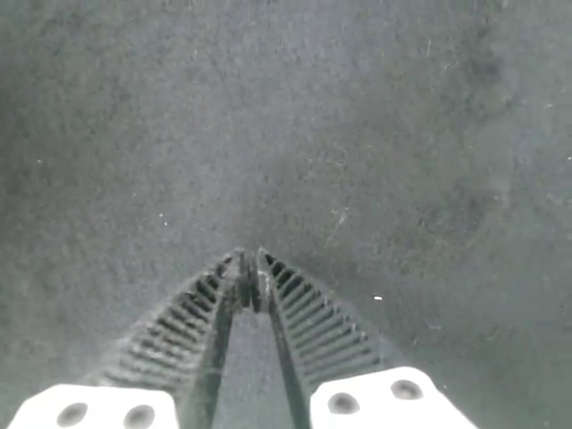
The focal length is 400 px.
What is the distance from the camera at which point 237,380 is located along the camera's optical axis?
0.442 ft

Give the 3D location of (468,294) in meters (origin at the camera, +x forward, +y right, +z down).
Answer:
(0.139, 0.064, 0.030)

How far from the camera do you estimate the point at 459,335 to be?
140 mm

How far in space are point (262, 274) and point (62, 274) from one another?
67 millimetres

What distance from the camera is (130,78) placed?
13.1 cm

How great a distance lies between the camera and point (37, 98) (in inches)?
5.11

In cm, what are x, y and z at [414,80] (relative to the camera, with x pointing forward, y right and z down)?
(13.7, 4.5, -4.3)

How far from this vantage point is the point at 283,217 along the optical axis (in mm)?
135

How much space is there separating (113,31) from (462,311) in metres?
0.148

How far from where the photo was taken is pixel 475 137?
13.8cm

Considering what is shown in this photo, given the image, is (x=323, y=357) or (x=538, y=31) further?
(x=538, y=31)

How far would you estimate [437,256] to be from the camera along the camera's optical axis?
138 mm

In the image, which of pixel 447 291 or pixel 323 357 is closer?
pixel 323 357

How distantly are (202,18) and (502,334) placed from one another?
14.6 cm

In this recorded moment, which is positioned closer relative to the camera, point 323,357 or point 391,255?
point 323,357

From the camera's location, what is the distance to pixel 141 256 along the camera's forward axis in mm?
133

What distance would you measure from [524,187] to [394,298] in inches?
2.31

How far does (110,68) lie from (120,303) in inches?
2.98

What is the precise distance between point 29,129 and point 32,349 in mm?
71

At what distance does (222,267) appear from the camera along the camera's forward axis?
0.380ft

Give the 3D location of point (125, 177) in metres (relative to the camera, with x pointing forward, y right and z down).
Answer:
(0.132, -0.050, -0.010)
